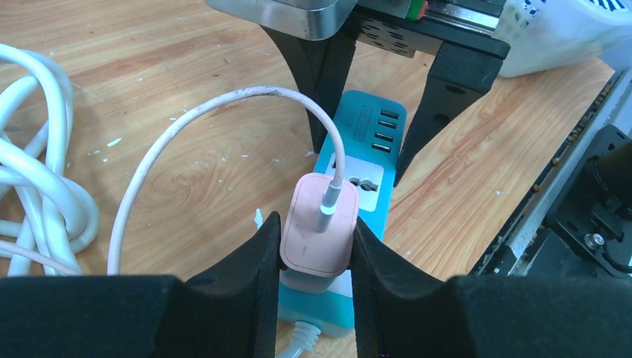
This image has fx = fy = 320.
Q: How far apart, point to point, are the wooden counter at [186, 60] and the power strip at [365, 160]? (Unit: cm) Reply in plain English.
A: Going straight from the wooden counter at [186, 60] to the power strip at [365, 160] covers 15.9 centimetres.
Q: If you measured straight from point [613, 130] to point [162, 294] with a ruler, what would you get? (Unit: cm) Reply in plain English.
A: As the crow flies, point [613, 130] to point [162, 294] is 48.0 centimetres.
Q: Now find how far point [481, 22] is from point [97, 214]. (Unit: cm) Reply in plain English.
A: Taking depth into account, point [97, 214] and point [481, 22] are 18.8 centimetres apart.
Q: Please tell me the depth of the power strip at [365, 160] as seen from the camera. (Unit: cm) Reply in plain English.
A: The range from the camera to the power strip at [365, 160] is 20.0 centimetres.
